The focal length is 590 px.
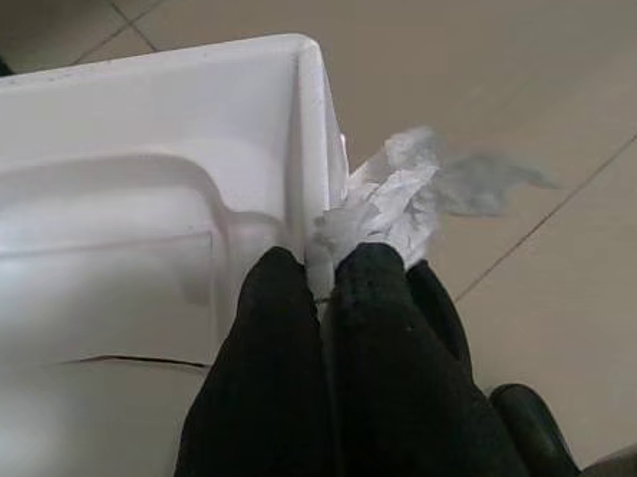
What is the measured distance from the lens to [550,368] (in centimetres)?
65.2

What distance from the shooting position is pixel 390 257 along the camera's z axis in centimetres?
8.5

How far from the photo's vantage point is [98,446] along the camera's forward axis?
10.5cm

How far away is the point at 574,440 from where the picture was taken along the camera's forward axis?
0.639 metres

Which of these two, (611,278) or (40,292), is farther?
(611,278)

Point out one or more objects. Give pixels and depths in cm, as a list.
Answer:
- crumpled tissue [389, 196]: 10.1 cm

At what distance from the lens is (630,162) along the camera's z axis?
2.337 feet

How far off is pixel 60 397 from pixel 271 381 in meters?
0.068

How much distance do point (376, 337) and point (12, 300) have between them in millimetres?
93

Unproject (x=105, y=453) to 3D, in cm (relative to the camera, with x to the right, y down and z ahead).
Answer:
(-3.9, 4.0, 10.4)

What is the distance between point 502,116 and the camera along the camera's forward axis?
72.5 cm

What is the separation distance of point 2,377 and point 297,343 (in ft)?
0.261

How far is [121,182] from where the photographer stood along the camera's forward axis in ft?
0.425

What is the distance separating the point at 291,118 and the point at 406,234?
0.037 meters

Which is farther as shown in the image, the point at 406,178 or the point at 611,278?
the point at 611,278

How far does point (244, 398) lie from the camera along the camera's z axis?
6.2 centimetres

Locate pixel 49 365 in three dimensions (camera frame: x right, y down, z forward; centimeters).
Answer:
(-5.5, 2.6, 11.5)
